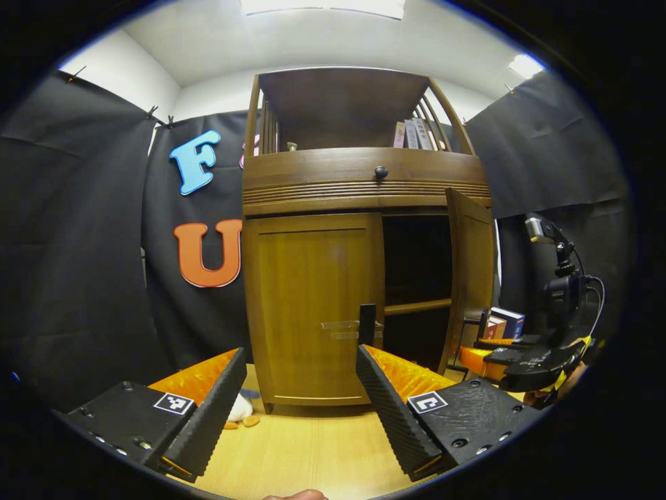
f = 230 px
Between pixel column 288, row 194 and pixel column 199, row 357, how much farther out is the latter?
35.7 cm.
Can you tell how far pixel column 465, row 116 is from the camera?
Approximately 106.9 cm.
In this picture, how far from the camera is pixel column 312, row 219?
That's 40.7 cm.
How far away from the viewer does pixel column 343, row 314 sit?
41.8 cm from the camera.
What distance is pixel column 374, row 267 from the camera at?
Close to 41.9 cm.
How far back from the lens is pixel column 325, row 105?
The depth is 68.7 cm.
